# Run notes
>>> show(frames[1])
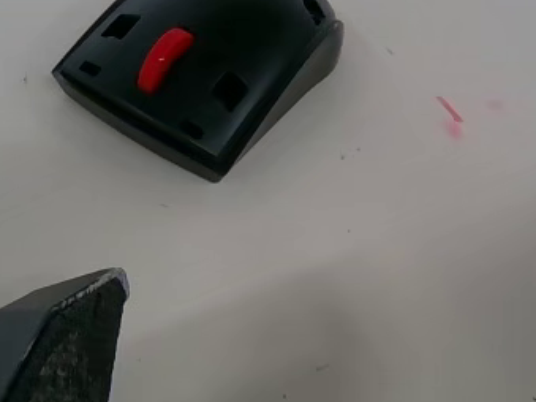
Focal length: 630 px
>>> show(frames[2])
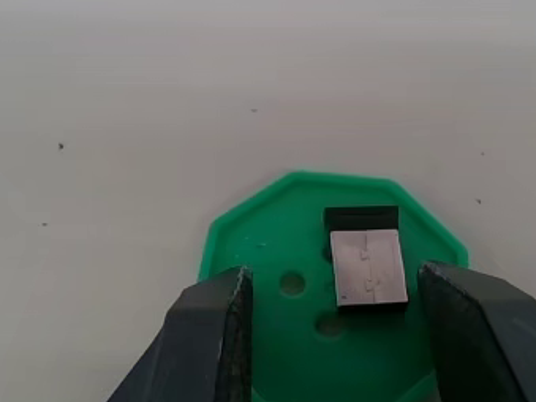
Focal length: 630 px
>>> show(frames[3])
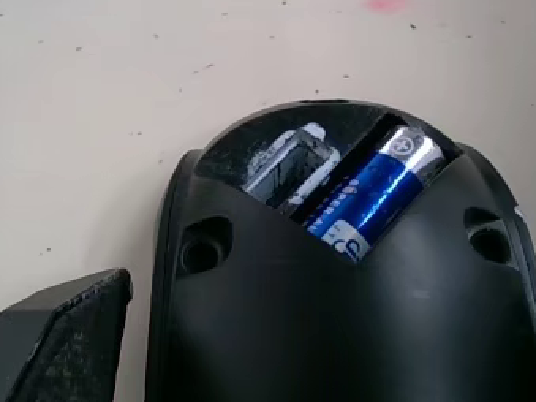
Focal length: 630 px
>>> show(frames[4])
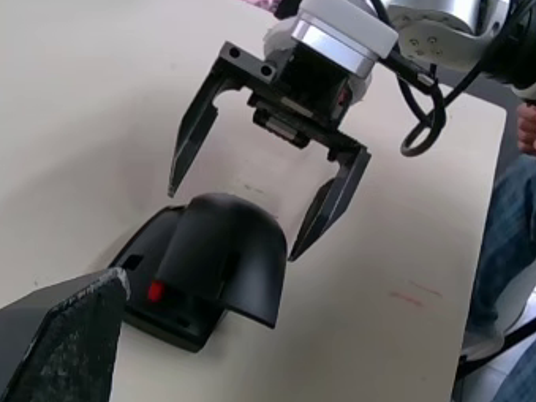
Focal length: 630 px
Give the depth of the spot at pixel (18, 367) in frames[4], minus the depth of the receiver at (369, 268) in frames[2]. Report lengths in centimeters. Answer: -3.6
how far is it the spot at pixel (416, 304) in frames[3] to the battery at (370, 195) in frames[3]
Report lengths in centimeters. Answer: 1.9
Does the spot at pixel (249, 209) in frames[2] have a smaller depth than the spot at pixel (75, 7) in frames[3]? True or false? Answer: True
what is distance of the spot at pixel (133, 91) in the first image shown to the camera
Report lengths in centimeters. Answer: 16.6
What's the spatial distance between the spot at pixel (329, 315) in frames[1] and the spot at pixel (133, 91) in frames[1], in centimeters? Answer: 7.7
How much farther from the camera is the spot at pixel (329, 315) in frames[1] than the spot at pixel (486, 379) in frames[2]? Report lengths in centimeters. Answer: 7.8
